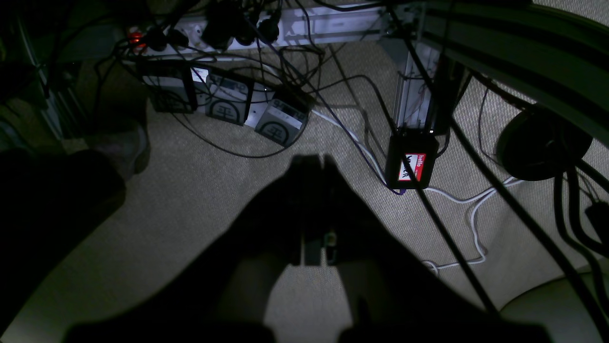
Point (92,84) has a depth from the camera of 24.6 in.
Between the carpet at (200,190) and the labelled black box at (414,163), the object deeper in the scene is the carpet.
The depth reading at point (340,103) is 24.2 in.
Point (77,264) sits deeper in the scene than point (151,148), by 12.2 in.
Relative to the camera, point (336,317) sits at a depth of 39.7 in.
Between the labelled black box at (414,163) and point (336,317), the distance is 28.7 in.
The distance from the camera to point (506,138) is 25.6 in.
